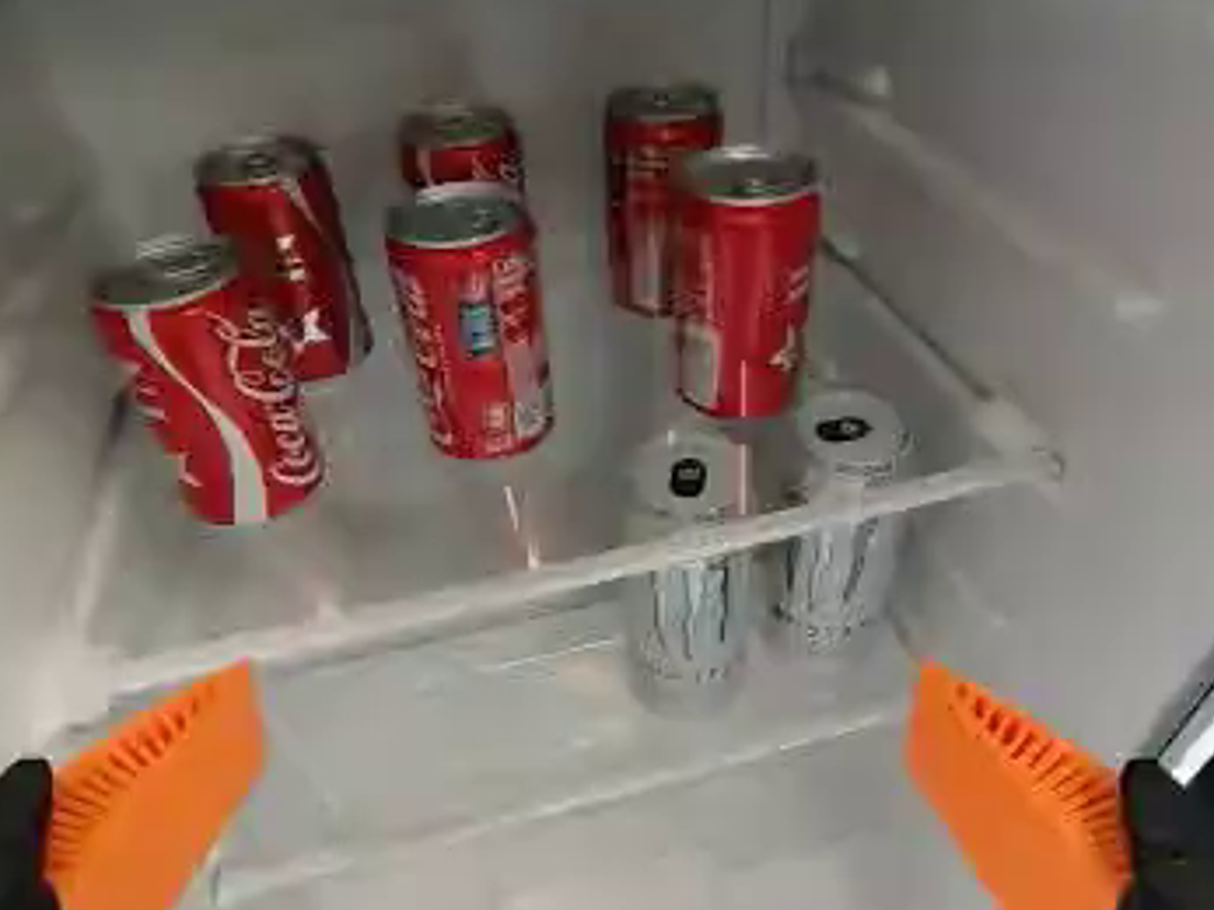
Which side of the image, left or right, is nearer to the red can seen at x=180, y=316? left
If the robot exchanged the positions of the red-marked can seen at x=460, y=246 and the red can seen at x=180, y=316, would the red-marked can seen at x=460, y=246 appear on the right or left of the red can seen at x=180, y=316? left
